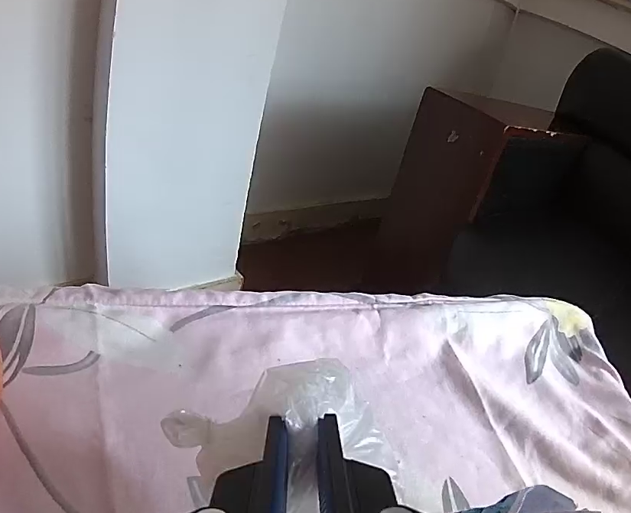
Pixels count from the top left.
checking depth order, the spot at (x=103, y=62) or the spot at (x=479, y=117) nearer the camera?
spot at (x=103, y=62)

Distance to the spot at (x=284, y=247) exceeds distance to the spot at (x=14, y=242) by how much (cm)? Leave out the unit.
51.3

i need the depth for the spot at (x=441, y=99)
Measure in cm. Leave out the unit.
78.8

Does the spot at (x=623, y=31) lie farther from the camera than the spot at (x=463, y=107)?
yes

